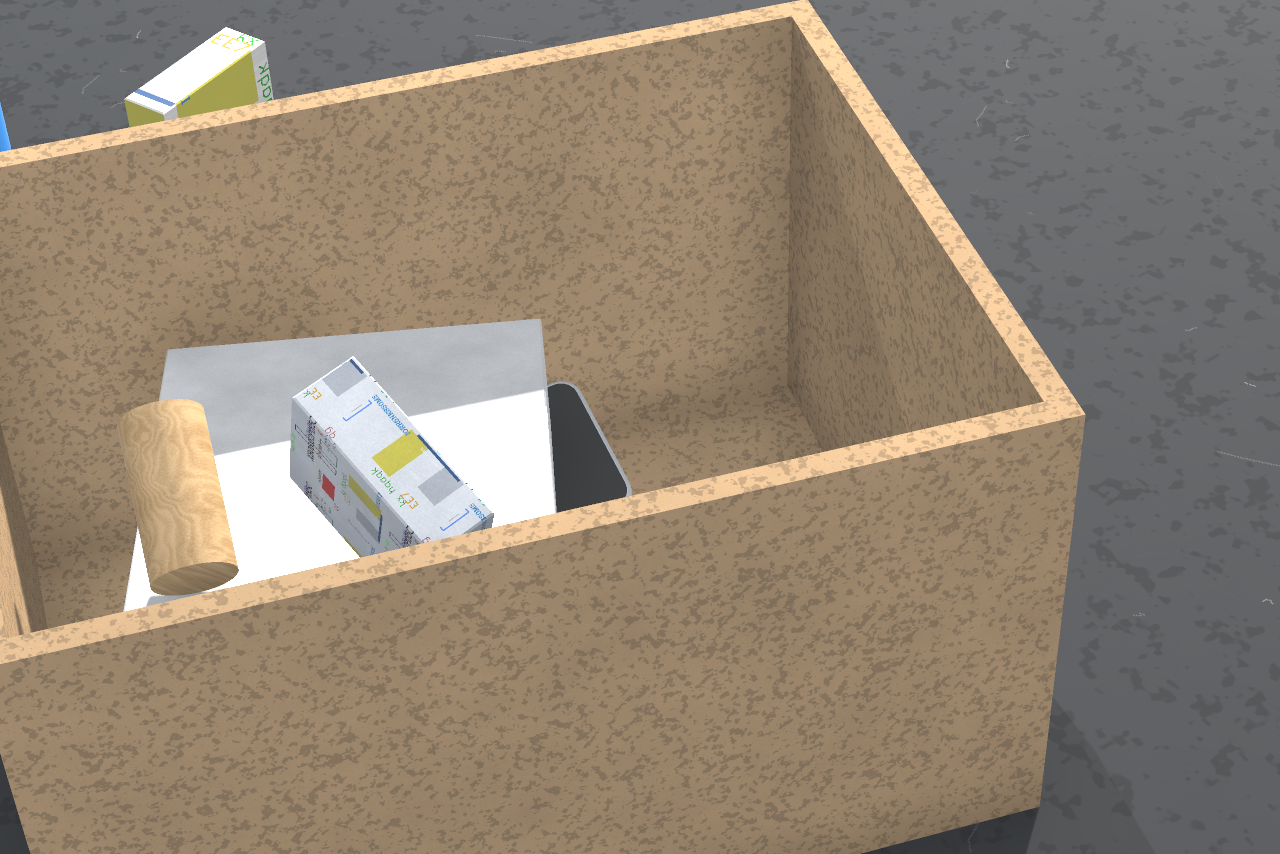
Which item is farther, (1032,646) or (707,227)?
(707,227)

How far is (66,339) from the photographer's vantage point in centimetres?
111.0

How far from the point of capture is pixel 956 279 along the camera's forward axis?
97.8 centimetres

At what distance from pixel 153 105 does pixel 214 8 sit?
0.223m

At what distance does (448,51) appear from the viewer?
150.3 cm

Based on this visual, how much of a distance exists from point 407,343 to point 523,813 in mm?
239

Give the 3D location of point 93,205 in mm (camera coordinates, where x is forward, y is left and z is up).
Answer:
(1070, 234, 95)

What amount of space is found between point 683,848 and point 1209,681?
262 mm

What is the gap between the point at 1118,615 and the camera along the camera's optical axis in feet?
3.726

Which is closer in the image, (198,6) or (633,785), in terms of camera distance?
(633,785)

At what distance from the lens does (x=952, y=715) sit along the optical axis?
0.997 meters

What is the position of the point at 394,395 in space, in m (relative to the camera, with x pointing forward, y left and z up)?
(1.064, 0.105, 0.013)

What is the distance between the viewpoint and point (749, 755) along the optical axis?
976 mm

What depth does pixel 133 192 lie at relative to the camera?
42.20 inches

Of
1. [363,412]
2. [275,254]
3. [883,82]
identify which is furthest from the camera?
[883,82]

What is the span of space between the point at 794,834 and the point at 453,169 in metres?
0.331

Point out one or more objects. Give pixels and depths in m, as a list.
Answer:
- box [375, 467]: 0.893 m

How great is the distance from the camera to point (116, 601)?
1.157m
